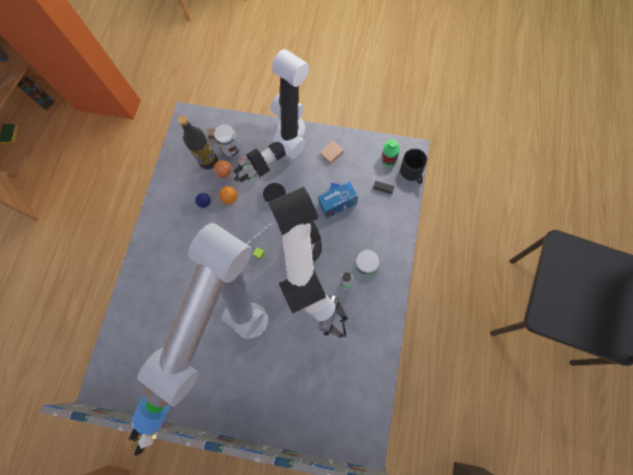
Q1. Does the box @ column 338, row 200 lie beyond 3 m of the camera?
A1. no

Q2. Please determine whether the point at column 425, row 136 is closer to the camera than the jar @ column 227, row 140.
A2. no

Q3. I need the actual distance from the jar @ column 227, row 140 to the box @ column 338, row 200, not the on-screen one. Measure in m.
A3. 0.46

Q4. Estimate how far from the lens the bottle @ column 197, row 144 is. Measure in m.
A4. 1.57

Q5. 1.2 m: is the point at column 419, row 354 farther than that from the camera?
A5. yes

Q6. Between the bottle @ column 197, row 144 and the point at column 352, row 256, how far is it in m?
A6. 0.67

